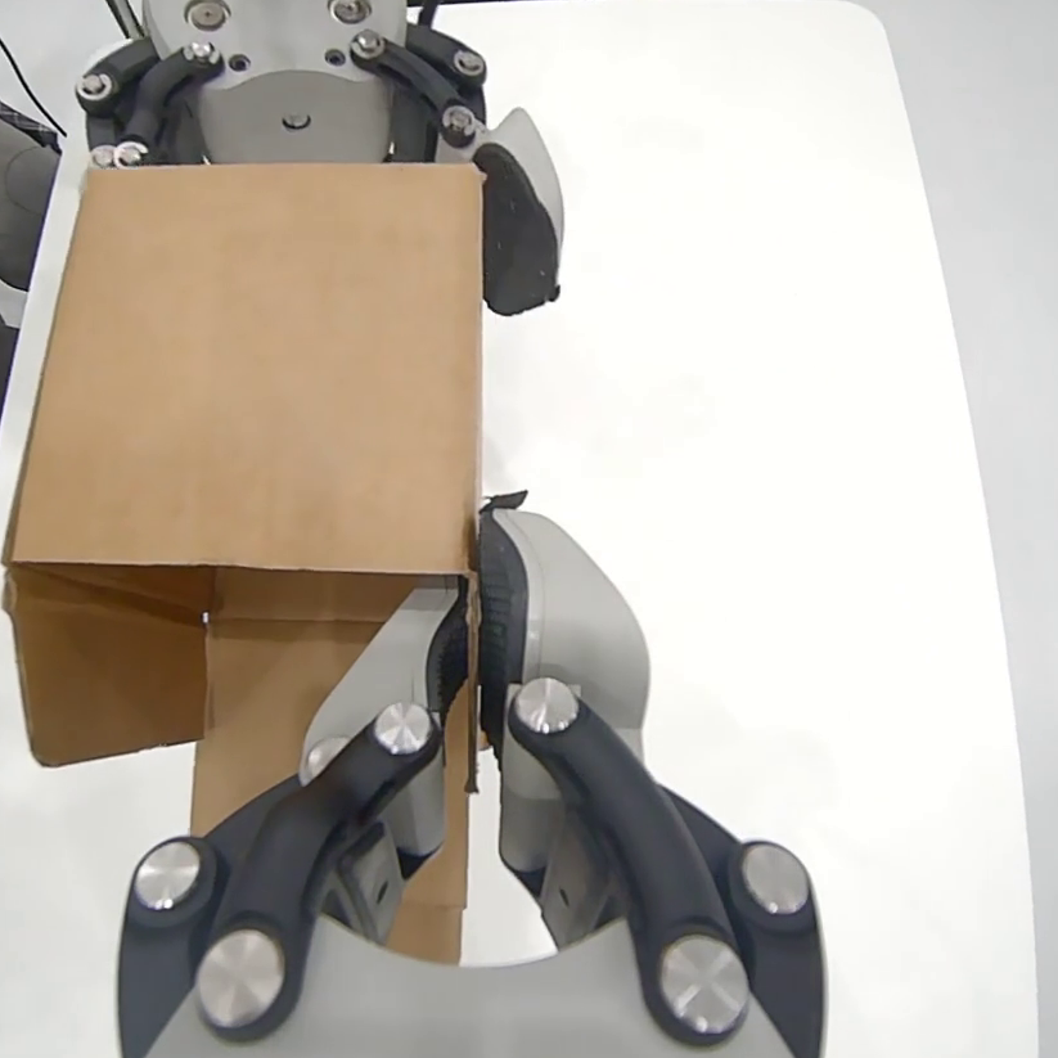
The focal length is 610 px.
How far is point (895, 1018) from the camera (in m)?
0.280
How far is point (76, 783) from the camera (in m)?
0.338
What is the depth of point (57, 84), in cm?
118.8
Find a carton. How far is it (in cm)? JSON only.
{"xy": [253, 441], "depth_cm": 10.6}
